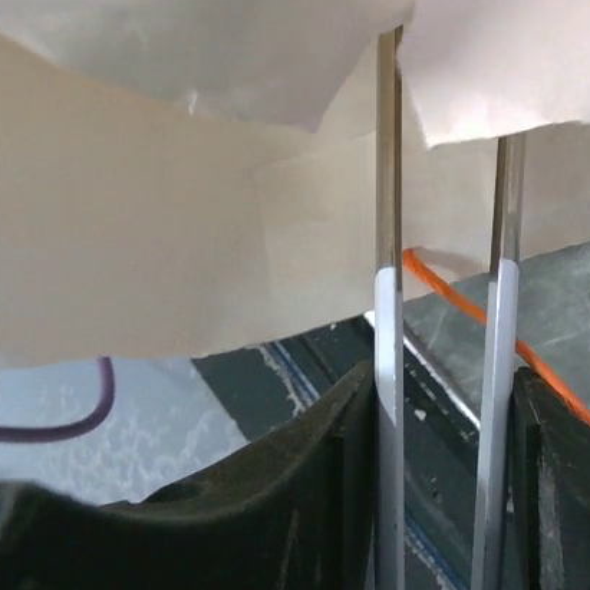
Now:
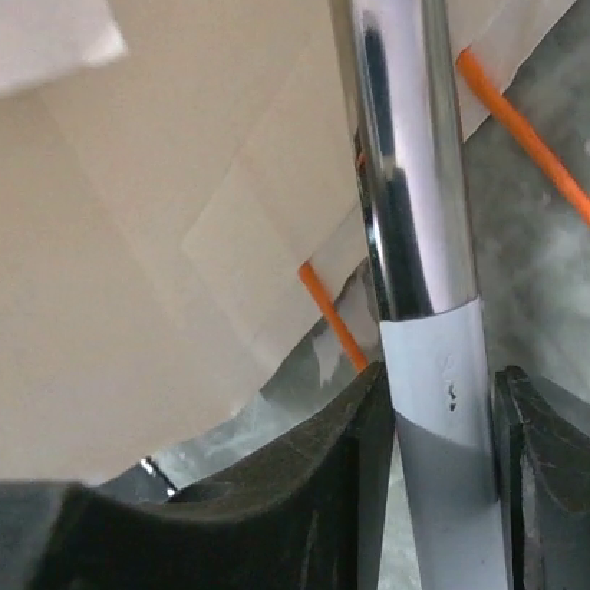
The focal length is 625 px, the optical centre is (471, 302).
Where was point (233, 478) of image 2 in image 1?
on the gripper
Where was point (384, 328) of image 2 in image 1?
moved
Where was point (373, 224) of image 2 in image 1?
moved
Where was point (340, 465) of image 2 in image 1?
on the gripper
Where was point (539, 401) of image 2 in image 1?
on the gripper
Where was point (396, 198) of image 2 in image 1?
moved
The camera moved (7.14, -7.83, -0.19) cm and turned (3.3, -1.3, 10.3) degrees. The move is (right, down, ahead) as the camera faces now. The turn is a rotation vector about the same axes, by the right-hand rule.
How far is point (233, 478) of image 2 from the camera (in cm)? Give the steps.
Match in image 1: it moves with the camera, so can't triangulate
Estimated depth ≈ 8.3 cm
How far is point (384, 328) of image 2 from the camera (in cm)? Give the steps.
Match in image 1: it moved, so can't triangulate
Estimated depth ≈ 12.6 cm
